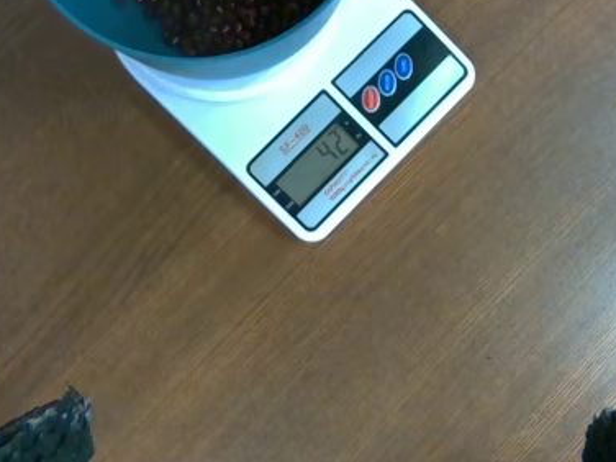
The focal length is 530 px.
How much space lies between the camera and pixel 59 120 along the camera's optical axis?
1.155 ft

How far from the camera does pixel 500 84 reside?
33.9cm

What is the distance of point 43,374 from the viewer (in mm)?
330

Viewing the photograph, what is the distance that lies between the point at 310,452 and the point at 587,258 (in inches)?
8.23

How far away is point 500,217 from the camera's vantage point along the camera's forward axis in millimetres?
327

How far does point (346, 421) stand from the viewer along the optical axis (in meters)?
0.32

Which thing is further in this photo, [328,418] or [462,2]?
[462,2]

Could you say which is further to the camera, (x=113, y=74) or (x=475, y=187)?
(x=113, y=74)

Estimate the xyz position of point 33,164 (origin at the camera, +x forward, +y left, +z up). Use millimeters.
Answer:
(349, 172, 41)

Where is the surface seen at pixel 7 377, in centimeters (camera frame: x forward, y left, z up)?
(33.1, 18.1, -8.9)

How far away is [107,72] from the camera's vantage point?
35.4cm

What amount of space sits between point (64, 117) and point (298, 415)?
239 millimetres

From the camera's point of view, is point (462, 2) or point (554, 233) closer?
point (554, 233)

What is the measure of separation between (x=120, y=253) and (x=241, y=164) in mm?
95

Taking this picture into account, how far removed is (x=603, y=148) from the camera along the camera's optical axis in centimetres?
33.0

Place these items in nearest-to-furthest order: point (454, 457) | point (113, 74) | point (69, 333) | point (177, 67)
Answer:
point (177, 67) → point (454, 457) → point (69, 333) → point (113, 74)

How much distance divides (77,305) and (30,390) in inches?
2.26

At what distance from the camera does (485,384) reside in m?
0.31

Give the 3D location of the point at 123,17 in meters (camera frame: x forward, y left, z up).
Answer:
(0.306, 0.101, 0.118)

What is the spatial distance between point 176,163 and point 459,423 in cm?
23.8

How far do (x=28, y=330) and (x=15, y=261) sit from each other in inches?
1.71

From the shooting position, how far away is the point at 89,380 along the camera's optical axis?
0.33 meters

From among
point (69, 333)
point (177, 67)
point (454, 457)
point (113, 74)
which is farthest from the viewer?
point (113, 74)
